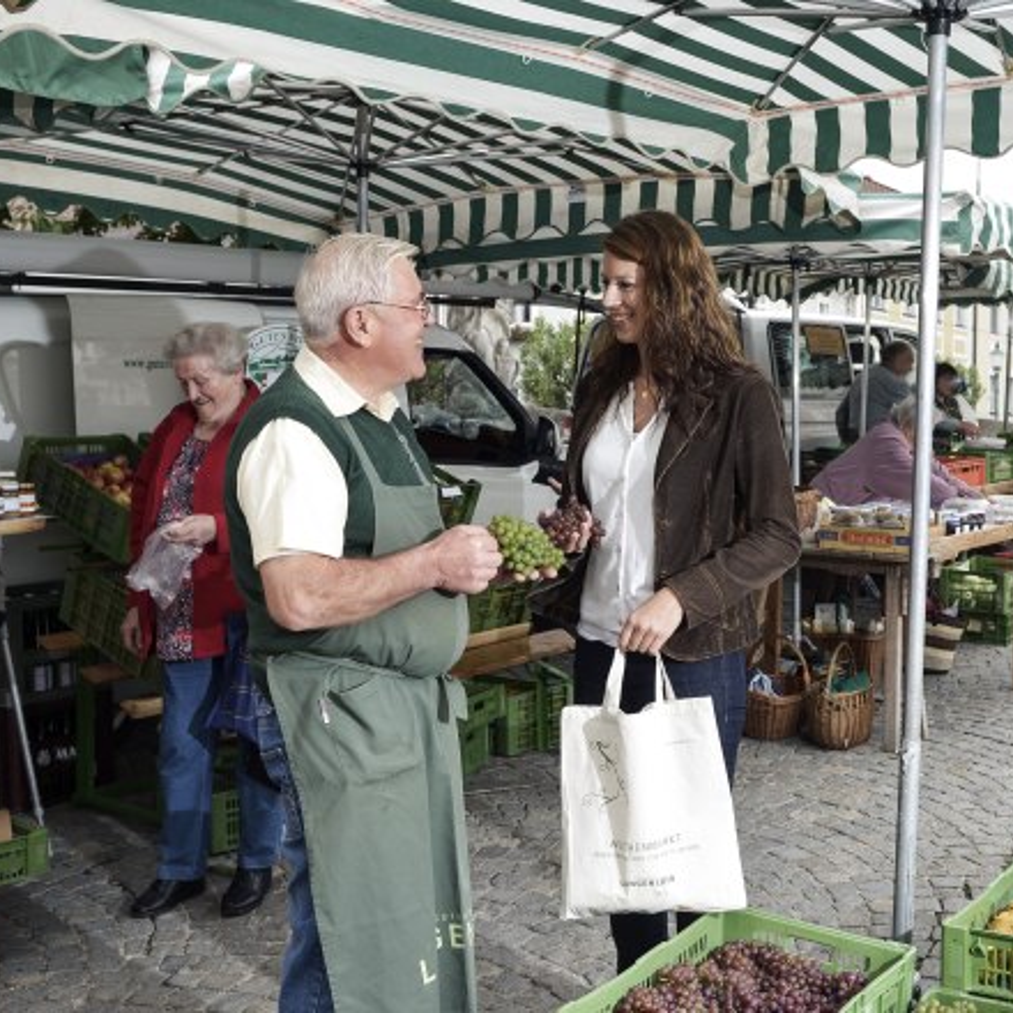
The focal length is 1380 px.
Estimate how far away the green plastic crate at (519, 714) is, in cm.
649.8
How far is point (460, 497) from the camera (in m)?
5.859
